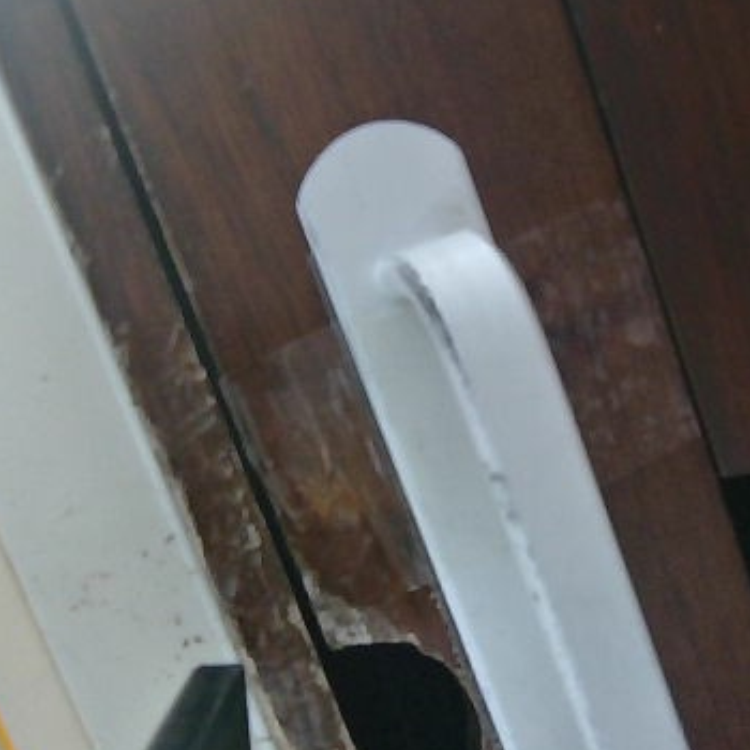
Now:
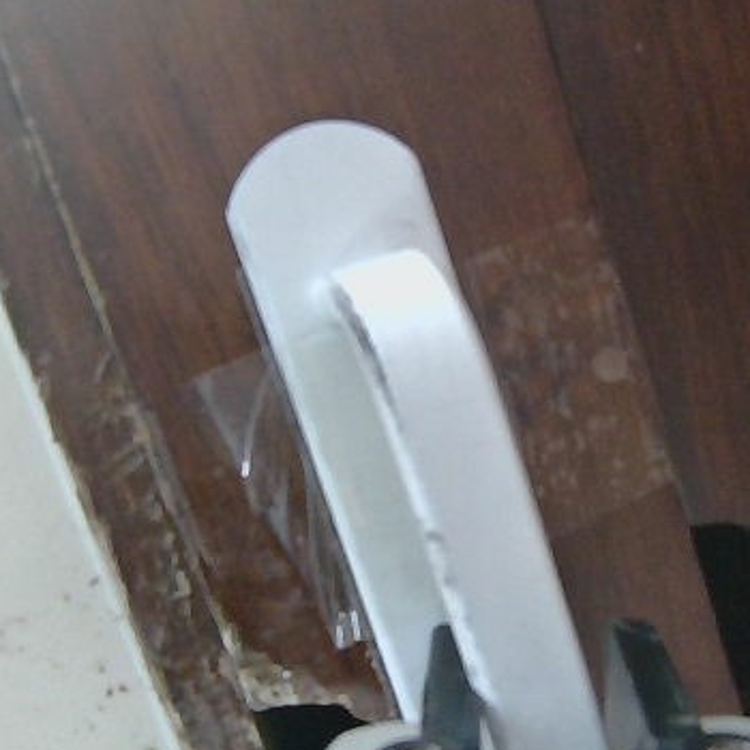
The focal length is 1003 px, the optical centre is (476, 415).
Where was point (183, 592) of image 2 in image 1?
[253, 544]
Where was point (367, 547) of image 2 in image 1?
[423, 496]
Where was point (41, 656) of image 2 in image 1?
[123, 609]
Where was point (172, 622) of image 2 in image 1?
[244, 573]
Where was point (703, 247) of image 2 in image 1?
[726, 214]
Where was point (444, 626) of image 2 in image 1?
[506, 562]
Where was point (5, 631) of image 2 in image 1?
[89, 585]
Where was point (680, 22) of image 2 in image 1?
[696, 5]
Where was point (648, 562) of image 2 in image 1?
[685, 512]
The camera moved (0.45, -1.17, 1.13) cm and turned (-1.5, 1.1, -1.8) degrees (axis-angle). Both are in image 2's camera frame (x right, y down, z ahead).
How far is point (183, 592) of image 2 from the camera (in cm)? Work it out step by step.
Match in image 1: (253, 544)
Lens distortion: small
Corrected for the turn = (253, 544) rotated by (1.5, -1.1, 1.8) degrees = (230, 511)
Parallax in y = 511 - 592 = -81 px
Pixels from centre = 511 - 415 = 96 px
Depth = (focal length * move down - pixels from centre * move ahead) / parallax = (1003 * (-1.17) - 96 * 1.13) / (-81) = (-1173.51 - 108.48) / (-81) = -1281.99 / (-81) = 15.8 cm
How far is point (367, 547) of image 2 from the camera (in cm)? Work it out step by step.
Match in image 1: (423, 496)
Lens distortion: small
Corrected for the turn = (423, 496) rotated by (1.5, -1.1, 1.8) degrees = (402, 468)
Parallax in y = 468 - 547 = -79 px
Pixels from centre = 468 - 415 = 53 px
Depth = (focal length * move down - pixels from centre * move ahead) / parallax = (1003 * (-1.17) - 53 * 1.13) / (-79) = (-1173.51 - 59.89) / (-79) = -1233.4 / (-79) = 15.6 cm
